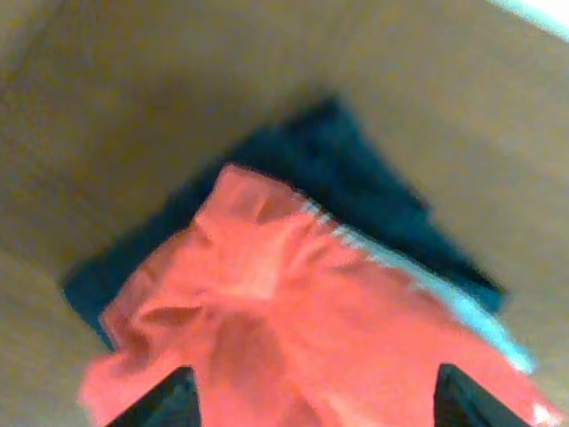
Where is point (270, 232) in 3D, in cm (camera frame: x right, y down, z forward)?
(-0.7, 1.1, 25.5)

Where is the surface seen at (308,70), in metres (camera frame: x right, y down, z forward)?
(0.022, -0.131, 0.417)

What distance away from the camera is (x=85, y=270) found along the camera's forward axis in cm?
37.1

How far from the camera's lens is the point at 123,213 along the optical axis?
1.261 feet

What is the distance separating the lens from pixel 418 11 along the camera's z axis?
0.434 m

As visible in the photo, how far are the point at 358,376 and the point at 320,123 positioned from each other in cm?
23.5

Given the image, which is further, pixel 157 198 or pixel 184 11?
pixel 184 11

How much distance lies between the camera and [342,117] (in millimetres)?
404

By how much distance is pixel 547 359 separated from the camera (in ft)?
1.226

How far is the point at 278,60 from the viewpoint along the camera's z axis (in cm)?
41.7

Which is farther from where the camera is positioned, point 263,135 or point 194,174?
point 194,174

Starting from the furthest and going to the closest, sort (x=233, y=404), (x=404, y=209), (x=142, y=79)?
(x=142, y=79) → (x=404, y=209) → (x=233, y=404)

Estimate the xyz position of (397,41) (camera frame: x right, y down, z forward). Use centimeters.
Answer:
(10.7, -16.4, 42.7)

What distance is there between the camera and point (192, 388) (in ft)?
0.302

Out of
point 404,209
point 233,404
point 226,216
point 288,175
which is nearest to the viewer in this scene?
point 233,404

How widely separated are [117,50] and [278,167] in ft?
0.628

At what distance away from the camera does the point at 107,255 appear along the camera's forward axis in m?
0.375

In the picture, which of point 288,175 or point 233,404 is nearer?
point 233,404

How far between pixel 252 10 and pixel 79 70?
0.161 metres

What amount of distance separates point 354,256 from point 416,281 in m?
0.044

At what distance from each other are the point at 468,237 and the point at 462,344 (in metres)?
0.172

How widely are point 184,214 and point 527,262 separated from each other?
12.00 inches

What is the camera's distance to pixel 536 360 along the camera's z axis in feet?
1.225
